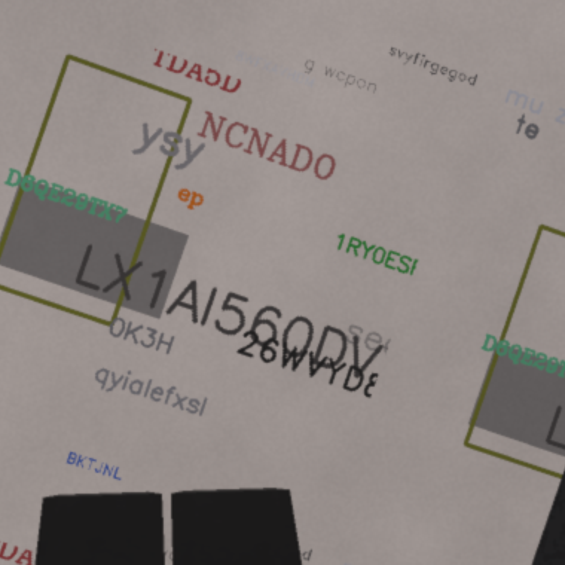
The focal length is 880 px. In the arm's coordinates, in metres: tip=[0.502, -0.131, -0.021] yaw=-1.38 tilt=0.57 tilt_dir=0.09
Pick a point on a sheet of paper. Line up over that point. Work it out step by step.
Sheet of paper: at (155, 192)
Going straight down, the gripper lands at: (143, 394)
Error right in the image ≈ 0.003 m
Error up in the image ≈ 0.039 m
Image right, in the arm's axes = (cos(yaw), sin(yaw)) = (cos(-1.38), sin(-1.38)) = (0.190, -0.982)
Image up, in the arm's axes = (-sin(yaw), cos(yaw)) = (0.982, 0.190)
Move = error right × image right + error up × image up = 0.003 × (0.190, -0.982) + 0.039 × (0.982, 0.190) = (0.039, 0.004) m
Target = tip + move = (0.502, -0.131) + (0.039, 0.004) = (0.541, -0.127) m
Distance to move = √(0.039² + 0.004²) = 0.039 m
Lined up before moving (within 0.02 m)? 0.039 ≥ 0.02, so no
